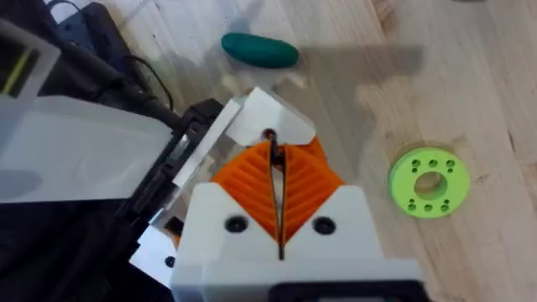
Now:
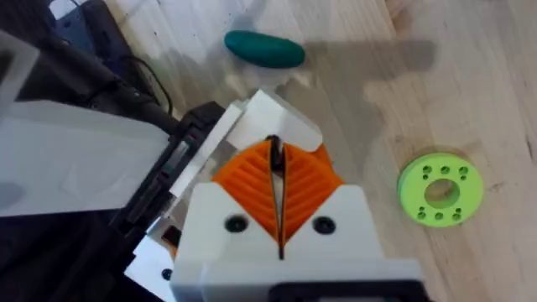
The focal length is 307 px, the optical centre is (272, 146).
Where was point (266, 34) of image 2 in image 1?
[261, 36]
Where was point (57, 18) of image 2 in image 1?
[58, 21]
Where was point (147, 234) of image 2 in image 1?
[150, 224]
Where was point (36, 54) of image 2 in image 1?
[58, 53]
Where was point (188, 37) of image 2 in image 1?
[186, 39]
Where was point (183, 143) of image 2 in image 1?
[185, 136]
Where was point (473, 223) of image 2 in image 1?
[461, 214]
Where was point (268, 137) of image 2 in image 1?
[265, 133]
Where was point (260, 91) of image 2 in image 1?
[257, 88]
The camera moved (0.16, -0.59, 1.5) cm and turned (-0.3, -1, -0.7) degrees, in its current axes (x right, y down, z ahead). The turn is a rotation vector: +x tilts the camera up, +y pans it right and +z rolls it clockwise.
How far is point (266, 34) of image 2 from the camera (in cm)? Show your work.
In image 1: (261, 36)
Lens distortion: small
With the camera's turn undone = (261, 36) rotated by (0.3, 1, 0.7) degrees = (268, 34)
Disparity in x = 268 − 266 = 2 px, too small to triangulate
Depth ≈ 34.7 cm
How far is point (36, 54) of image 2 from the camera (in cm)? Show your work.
In image 1: (58, 53)
Lens distortion: small
With the camera's turn undone = (58, 53) rotated by (0.3, 1, 0.7) degrees = (67, 50)
Disparity in x = 67 − 36 = 31 px
Pixels from centre = 67 − 272 = -205 px
Depth = (focal length × move right − pixels from centre × move ahead) / disparity = (307 × 0.16 − (-205) × 1.5) / 31 = (49.12 − (-307.5)) / 31 = 356.62 / 31 = 11.5 cm
